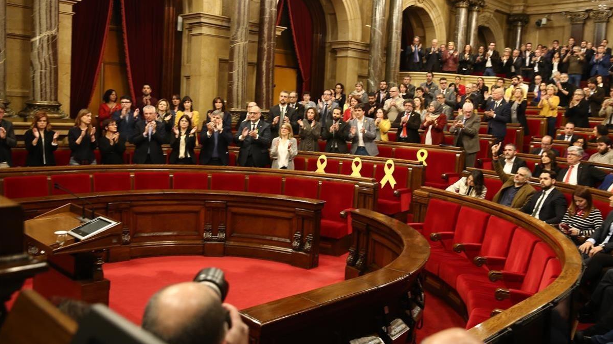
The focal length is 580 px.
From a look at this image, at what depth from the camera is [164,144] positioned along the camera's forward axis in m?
7.63

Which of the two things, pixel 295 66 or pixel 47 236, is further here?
pixel 295 66

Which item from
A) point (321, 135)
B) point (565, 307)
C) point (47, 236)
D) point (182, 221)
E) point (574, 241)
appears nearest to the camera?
point (565, 307)

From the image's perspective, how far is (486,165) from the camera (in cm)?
859

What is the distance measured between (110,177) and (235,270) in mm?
1799

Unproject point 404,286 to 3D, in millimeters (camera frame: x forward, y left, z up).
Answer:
(3142, -534, -621)

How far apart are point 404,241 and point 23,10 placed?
685 centimetres

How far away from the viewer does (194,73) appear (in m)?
10.5

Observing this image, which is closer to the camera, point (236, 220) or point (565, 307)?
point (565, 307)

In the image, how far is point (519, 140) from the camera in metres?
9.47

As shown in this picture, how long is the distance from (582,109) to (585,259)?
5.99 meters

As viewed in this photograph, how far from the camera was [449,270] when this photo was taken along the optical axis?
15.3 feet

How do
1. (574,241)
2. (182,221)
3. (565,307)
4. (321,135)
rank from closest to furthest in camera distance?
(565,307) → (574,241) → (182,221) → (321,135)

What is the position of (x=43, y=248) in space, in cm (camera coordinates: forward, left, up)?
(354, 160, -47)

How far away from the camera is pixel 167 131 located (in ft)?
24.7

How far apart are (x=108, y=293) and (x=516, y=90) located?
7.07m

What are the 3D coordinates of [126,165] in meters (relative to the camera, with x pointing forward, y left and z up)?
(6.28, 1.95, 0.07)

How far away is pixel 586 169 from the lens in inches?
247

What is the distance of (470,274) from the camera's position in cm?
446

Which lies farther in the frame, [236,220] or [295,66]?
[295,66]

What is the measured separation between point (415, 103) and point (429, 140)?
671 mm

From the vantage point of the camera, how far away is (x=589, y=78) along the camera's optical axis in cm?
1256

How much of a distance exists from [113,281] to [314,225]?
1880 millimetres
